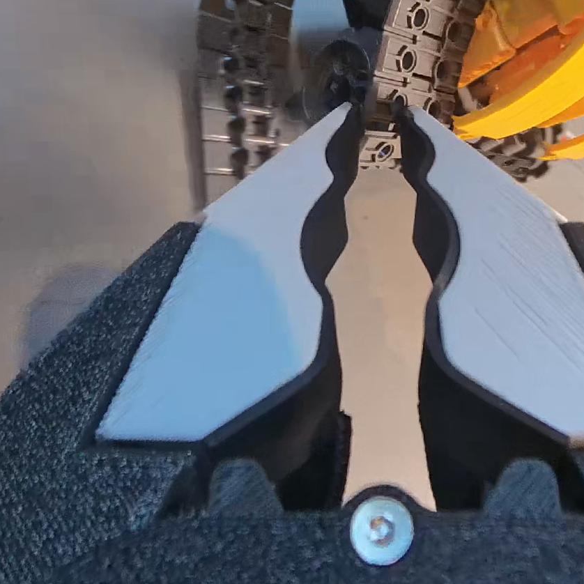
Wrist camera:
<question>Taking 6 inches as the threshold, is the spot at pixel (467, 430) beyond it from the camera? Return JSON.</question>
<answer>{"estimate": false}</answer>
<question>Who's farther from the camera here, the spot at pixel (336, 468) or the spot at pixel (550, 12)? Return JSON.</question>
<answer>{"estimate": "spot at pixel (336, 468)"}</answer>
<question>I want to know how far the spot at pixel (542, 463) is from the camera. Report lengths in inches. Return JSON.</question>
<answer>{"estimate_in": 2.4}</answer>
